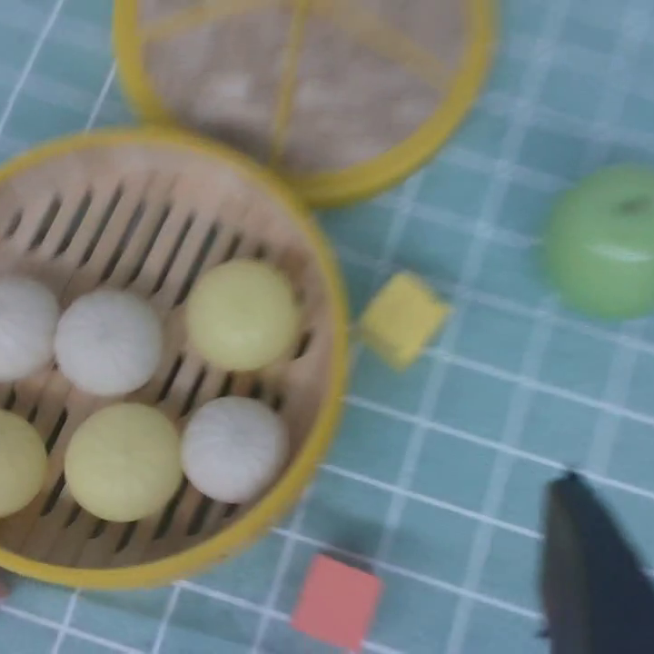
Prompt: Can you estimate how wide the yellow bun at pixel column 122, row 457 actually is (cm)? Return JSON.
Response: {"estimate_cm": 5.5}

